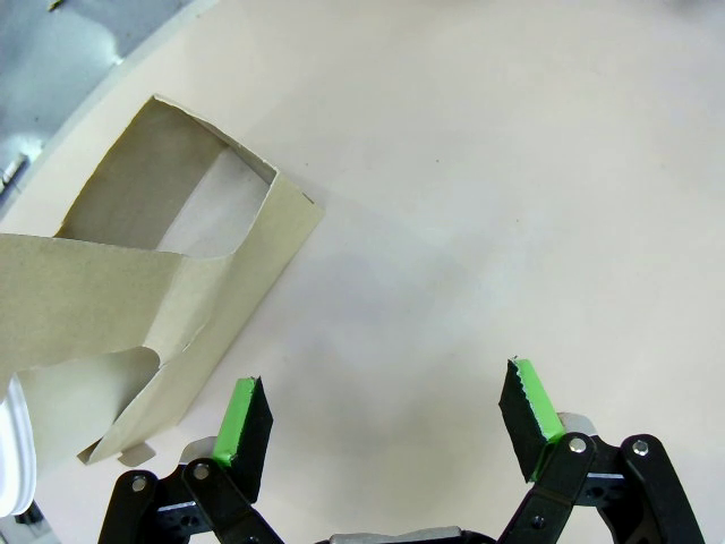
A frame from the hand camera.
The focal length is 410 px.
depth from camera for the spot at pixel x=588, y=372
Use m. ~0.22 meters.
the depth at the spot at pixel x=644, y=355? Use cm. ~21 centimeters.
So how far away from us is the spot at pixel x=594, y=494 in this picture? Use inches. ~3 inches.
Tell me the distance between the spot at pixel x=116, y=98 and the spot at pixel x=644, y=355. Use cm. ~44 centimeters.
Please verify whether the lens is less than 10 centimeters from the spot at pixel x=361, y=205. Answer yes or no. No.
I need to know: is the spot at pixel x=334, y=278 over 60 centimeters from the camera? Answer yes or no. No.
